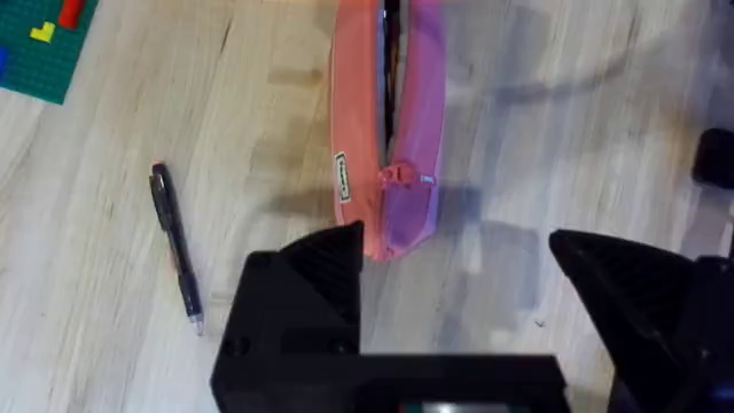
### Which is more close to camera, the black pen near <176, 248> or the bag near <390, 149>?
bag

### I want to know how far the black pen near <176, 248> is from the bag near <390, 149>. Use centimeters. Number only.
19.9

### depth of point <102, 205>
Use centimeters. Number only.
35.1

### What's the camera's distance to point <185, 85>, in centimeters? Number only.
35.7

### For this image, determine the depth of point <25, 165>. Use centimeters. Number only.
35.4

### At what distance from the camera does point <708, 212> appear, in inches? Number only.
13.5

